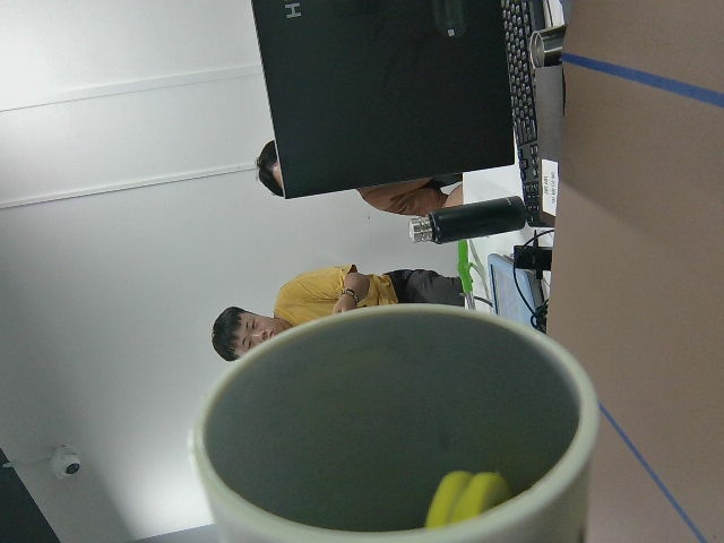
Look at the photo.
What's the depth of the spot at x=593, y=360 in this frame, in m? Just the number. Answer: 0.657
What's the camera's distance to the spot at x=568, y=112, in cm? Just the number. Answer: 60.9
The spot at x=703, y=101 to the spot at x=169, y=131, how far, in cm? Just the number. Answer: 235.9
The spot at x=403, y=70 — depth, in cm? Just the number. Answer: 66.7
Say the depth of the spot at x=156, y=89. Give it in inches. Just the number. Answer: 91.6
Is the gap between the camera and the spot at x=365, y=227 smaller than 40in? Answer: No.
